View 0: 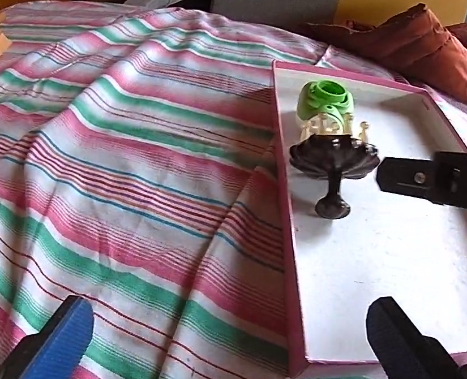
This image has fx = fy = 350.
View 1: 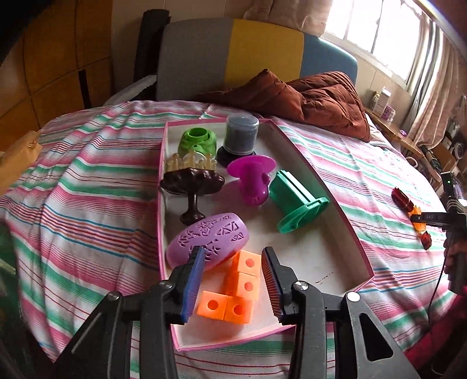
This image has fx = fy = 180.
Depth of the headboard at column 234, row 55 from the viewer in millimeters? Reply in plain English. 667 millimetres, roughly.
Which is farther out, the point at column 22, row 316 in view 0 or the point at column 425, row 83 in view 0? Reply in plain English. The point at column 425, row 83 in view 0 lies farther out.
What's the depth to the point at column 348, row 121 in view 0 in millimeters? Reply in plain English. Somewhere near 273 millimetres.
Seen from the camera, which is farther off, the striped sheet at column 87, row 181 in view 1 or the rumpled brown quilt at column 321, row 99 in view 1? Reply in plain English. Probably the rumpled brown quilt.
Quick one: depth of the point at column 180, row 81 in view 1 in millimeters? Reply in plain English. Maybe 760 millimetres.
